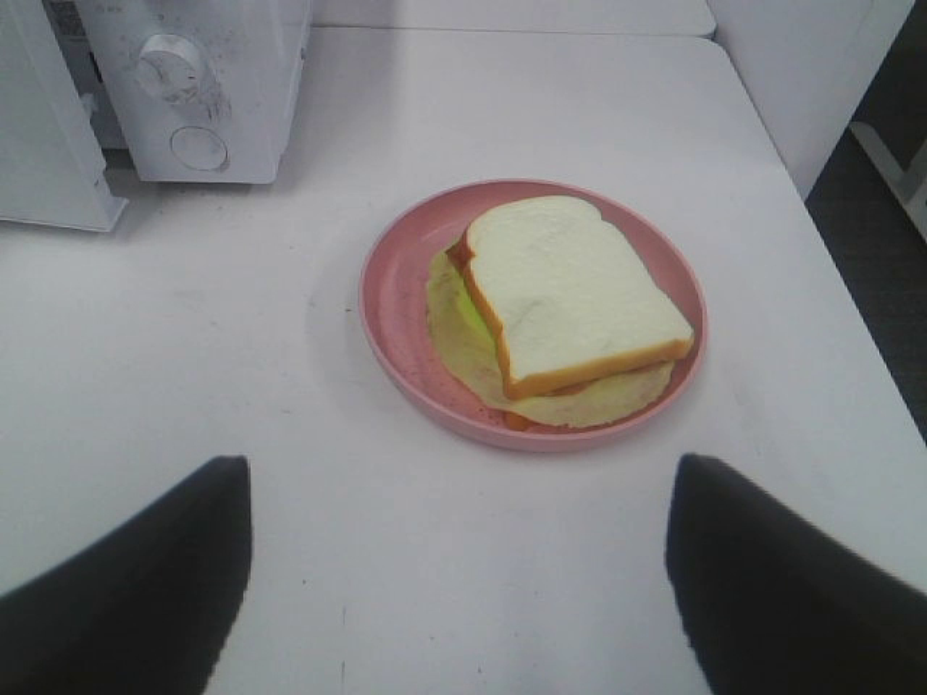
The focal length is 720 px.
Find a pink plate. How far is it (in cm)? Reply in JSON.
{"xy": [394, 275], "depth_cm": 46.7}
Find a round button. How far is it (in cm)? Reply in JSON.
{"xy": [197, 148], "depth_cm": 48.1}
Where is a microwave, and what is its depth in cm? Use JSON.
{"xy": [181, 83], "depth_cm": 42.6}
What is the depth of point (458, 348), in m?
0.421
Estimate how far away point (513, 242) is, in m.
0.436
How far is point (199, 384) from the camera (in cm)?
42.1
